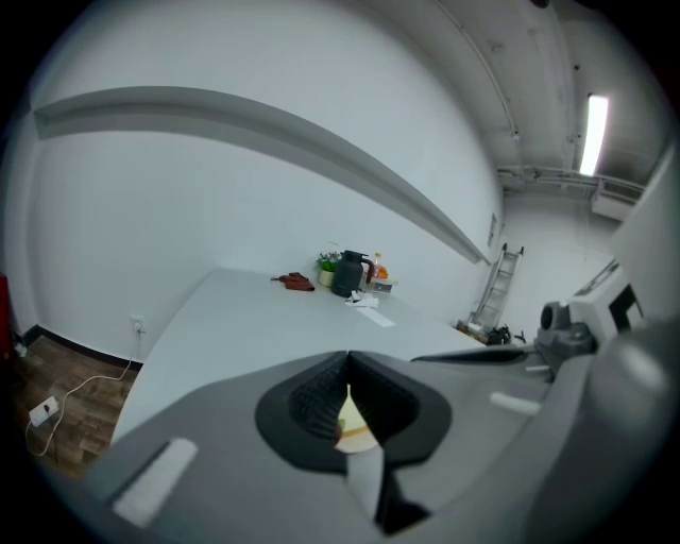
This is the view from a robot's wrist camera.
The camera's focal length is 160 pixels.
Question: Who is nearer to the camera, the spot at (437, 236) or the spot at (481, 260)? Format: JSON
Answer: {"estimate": "spot at (437, 236)"}

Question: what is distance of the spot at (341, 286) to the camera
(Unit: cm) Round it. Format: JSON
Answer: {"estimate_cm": 71}

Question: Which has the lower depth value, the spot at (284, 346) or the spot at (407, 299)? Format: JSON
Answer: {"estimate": "spot at (284, 346)"}

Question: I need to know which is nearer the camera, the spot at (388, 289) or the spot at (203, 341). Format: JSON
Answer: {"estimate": "spot at (203, 341)"}

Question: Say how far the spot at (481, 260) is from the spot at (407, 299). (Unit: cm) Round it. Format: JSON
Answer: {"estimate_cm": 216}

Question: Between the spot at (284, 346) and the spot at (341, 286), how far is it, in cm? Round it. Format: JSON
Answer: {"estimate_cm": 44}

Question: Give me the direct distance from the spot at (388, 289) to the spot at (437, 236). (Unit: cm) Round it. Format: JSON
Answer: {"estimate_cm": 86}

